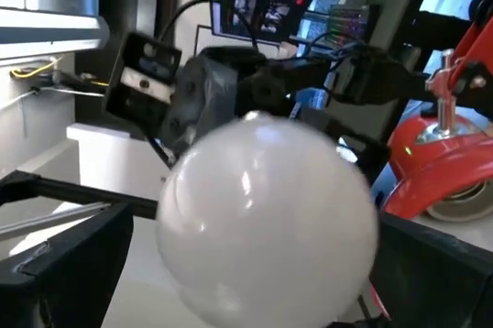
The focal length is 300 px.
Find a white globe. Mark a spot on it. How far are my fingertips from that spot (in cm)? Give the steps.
Where the fingertips would meet: pixel (242, 214), depth ≈ 10.9 cm
White globe: pixel (268, 217), depth ≈ 7.9 cm
Ahead = object depth − fingertip depth = 7.9 − 10.9 = -3.0 cm
Right of the fingertips ≈ 0.4 cm
Down from the fingertips ≈ -0.4 cm
Total distance = √(ahead² + right² + down²) = √((-3.0)² + 0.4² + (-0.4)²) = 3.1 cm
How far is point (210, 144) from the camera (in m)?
0.09
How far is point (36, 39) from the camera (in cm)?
142.5
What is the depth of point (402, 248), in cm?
7.8
